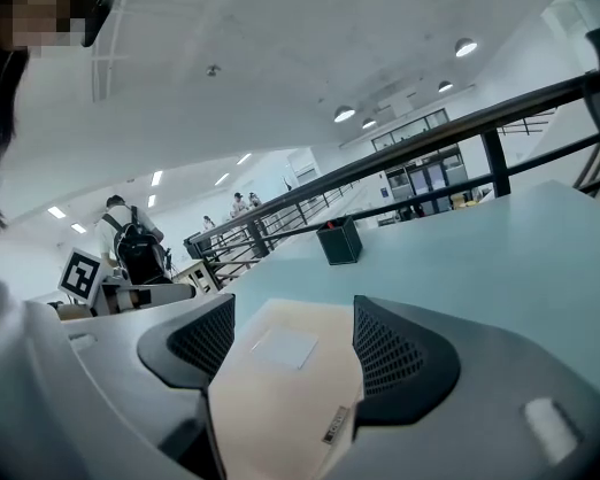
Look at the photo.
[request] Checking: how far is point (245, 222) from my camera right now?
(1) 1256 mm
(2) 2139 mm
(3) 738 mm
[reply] (1)
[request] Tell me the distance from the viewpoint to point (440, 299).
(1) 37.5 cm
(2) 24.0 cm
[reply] (2)
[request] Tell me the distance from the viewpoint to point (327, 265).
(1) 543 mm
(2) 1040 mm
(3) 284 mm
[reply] (1)
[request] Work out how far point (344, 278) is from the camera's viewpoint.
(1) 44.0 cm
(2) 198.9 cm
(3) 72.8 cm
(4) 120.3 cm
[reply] (1)
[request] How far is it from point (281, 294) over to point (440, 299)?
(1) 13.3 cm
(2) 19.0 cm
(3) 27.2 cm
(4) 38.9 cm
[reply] (4)
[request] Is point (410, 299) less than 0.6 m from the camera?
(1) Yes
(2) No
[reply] (1)
